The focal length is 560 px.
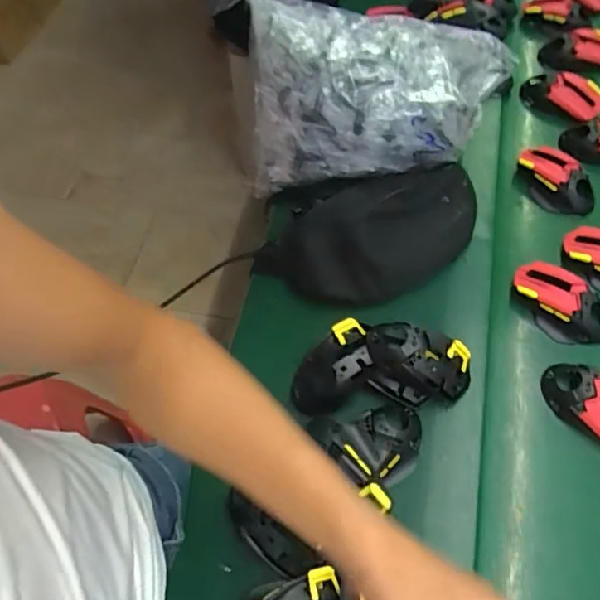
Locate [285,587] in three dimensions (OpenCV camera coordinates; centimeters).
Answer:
(-1.1, 25.3, 51.8)

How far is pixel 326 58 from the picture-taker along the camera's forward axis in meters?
0.615

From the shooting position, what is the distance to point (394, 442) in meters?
0.563

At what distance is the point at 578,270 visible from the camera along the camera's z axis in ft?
2.113

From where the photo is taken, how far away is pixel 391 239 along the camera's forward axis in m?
0.659

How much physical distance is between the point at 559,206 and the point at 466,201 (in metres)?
0.120

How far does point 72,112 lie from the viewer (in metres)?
1.737

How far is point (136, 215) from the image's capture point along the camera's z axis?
1740mm

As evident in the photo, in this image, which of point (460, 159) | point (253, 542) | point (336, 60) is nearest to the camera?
point (253, 542)

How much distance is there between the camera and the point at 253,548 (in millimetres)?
558

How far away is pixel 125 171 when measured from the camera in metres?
1.734

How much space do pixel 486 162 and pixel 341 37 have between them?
265 millimetres

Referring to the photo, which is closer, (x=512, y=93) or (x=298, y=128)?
(x=298, y=128)

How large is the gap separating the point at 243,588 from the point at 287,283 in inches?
12.83

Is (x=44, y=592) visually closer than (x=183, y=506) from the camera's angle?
Yes

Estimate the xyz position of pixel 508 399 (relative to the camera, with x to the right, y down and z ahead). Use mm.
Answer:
(229, 108, 602)

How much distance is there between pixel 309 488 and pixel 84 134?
1652 millimetres

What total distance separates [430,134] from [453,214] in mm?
106

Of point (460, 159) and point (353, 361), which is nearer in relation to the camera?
point (353, 361)

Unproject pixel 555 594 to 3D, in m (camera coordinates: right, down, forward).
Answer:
(0.236, 0.269, 0.516)

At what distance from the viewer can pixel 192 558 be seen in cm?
57.3

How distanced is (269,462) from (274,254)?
36.8cm

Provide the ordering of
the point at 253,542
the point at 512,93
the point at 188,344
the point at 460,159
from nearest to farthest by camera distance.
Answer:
the point at 188,344, the point at 253,542, the point at 460,159, the point at 512,93
